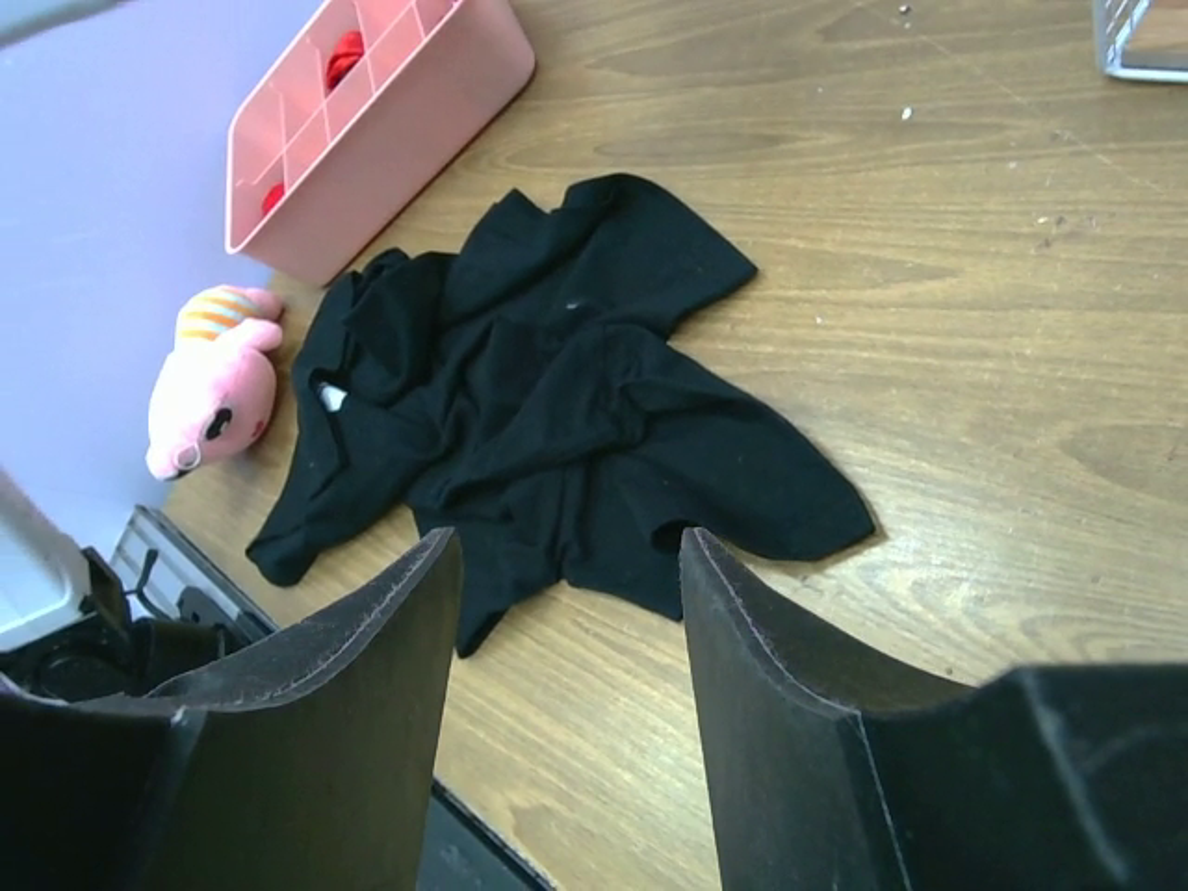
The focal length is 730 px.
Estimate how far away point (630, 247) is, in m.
0.433
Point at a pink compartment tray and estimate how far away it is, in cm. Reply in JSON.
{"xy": [353, 149], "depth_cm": 56.2}
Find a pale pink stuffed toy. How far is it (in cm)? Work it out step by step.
Position in the image: (212, 400)
Opposite edges: (158, 378), (274, 391)
Apparent size = √((274 - 158)² + (391 - 378)²) = 117 px
Real size ≈ 9.3 cm
Depth = focal length · real size / apparent size = 730 · 9.3 / 117 = 58.0 cm
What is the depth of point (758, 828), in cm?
8.0
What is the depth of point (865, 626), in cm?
28.9
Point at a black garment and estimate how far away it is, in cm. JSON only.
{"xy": [522, 403], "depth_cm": 41.4}
